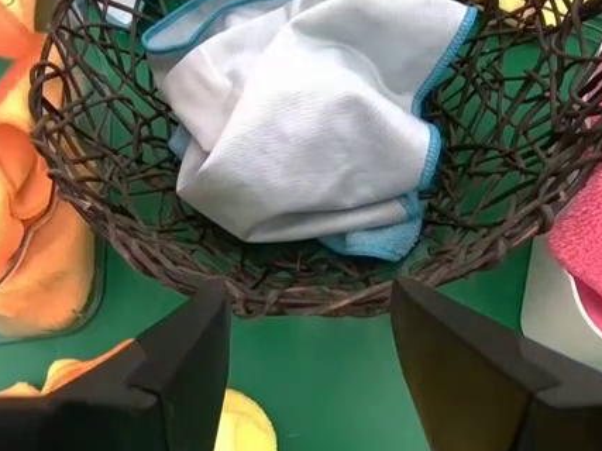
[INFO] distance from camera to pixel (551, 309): 9.2 inches
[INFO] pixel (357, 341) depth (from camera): 11.2 inches
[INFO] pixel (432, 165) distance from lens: 9.9 inches
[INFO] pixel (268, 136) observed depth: 9.6 inches
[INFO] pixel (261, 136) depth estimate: 9.6 inches
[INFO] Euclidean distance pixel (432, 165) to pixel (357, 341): 4.5 inches
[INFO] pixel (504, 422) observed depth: 2.6 inches
